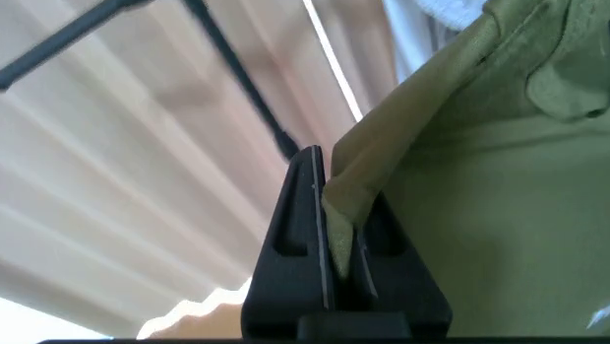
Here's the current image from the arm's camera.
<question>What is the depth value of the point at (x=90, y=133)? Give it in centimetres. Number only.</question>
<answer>69.4</answer>
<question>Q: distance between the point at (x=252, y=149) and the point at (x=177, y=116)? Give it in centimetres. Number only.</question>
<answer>18.4</answer>
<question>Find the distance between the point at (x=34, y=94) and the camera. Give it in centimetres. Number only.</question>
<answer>61.9</answer>
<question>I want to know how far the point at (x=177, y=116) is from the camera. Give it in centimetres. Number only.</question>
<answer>69.5</answer>
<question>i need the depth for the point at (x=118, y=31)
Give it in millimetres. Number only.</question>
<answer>561</answer>
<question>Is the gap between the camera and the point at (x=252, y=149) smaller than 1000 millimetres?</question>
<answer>Yep.</answer>
